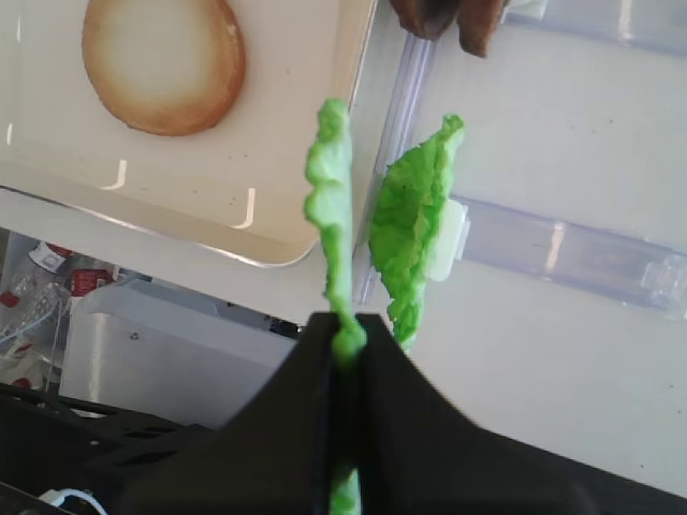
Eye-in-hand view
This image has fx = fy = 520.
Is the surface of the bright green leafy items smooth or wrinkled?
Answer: Wrinkled
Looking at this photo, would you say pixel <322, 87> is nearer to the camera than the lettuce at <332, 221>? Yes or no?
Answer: no
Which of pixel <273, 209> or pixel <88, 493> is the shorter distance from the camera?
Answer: It's pixel <273, 209>.
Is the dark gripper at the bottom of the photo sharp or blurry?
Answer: It is blurry
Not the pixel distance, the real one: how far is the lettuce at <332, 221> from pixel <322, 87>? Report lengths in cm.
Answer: My estimate is 20.4 centimetres.
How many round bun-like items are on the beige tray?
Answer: Just one
